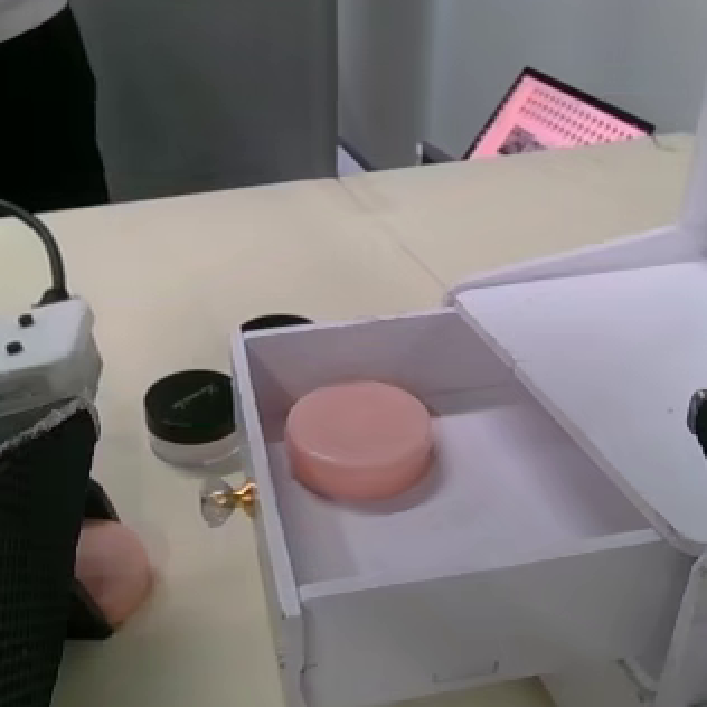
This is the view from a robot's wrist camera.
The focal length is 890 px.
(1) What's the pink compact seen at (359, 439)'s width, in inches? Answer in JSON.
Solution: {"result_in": 2.0}
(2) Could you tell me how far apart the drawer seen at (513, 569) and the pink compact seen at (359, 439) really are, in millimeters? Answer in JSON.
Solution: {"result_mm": 103}
